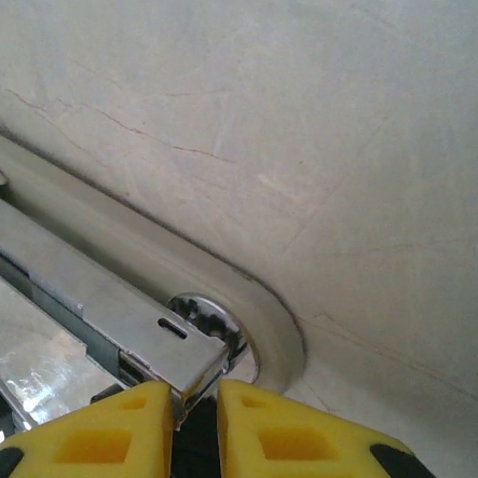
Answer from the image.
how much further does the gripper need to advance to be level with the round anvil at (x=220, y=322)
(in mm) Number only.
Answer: 10
